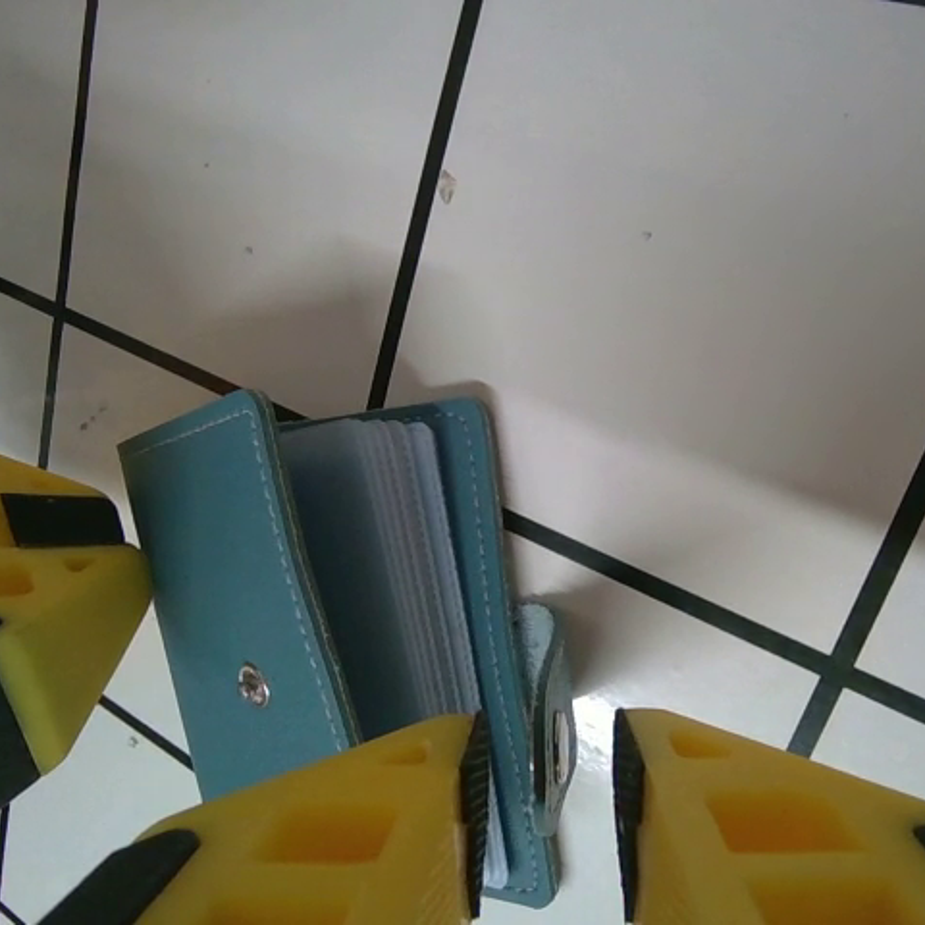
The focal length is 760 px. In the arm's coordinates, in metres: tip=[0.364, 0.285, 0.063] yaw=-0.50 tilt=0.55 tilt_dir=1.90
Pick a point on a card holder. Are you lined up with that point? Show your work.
Card holder: at (326, 554)
Where the gripper would land: (661, 632)
Error right in the picture ≈ -0.057 m
Error up in the picture ≈ 0.015 m
Picture right, in the arm's axes = (cos(yaw), sin(yaw)) = (cos(-0.50), sin(-0.50)) = (0.878, -0.479)
Picture up, in the arm's axes = (-sin(yaw), cos(yaw)) = (0.479, 0.878)
Move = error right × picture right + error up × picture up = -0.057 × (0.878, -0.479) + 0.015 × (0.479, 0.878) = (-0.043, 0.040) m
Target = tip + move = (0.364, 0.285) + (-0.043, 0.040) = (0.321, 0.325) m
Distance to move = √((-0.043)² + 0.040²) = 0.059 m
Lined up (within 0.02 m)? 0.059 ≥ 0.02, so no
